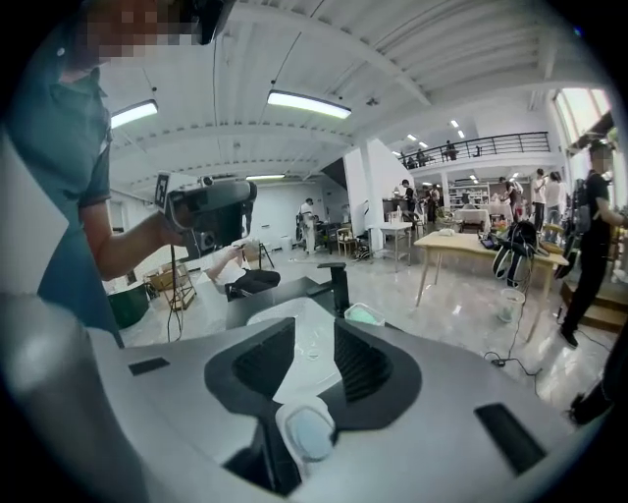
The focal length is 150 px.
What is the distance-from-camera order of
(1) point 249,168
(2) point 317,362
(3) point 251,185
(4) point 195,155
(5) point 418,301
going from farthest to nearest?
(1) point 249,168
(4) point 195,155
(5) point 418,301
(2) point 317,362
(3) point 251,185

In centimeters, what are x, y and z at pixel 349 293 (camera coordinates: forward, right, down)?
(206.8, 51.1, 69.3)

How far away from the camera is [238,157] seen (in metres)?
3.07

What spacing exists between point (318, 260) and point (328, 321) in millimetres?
3182

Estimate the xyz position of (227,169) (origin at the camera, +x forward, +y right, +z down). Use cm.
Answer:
(331.5, -235.1, -205.3)

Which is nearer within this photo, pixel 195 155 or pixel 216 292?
pixel 216 292

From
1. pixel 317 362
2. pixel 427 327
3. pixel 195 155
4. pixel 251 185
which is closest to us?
pixel 251 185

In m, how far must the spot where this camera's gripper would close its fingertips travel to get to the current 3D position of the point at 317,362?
0.52

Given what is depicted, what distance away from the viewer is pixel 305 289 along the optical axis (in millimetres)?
754

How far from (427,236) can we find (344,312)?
1590mm

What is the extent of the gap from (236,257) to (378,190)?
116.37 inches

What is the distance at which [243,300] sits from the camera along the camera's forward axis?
2.286 feet

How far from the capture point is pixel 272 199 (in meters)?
5.16

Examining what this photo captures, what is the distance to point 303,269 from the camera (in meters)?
3.28

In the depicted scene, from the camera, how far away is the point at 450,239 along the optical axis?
47.32 inches

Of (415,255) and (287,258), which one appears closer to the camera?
(415,255)

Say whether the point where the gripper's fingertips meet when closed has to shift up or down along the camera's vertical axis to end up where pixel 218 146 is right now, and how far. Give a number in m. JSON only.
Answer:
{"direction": "up", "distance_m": 2.074}

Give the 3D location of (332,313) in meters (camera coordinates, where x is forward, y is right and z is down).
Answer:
(0.524, 0.065, 0.257)

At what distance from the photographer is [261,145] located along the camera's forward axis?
2793mm

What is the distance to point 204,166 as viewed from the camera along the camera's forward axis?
9.538ft

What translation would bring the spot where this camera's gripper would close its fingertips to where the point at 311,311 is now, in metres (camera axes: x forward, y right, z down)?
(0.533, -0.009, 0.249)

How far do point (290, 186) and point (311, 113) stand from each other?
3.46m

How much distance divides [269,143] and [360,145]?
2.00 meters

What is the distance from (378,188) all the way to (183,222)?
11.044ft

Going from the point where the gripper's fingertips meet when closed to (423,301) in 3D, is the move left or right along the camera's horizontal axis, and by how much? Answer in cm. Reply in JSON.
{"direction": "right", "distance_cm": 133.2}

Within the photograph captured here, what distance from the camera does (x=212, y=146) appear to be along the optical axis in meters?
2.24

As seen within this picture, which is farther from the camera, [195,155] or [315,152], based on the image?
[315,152]
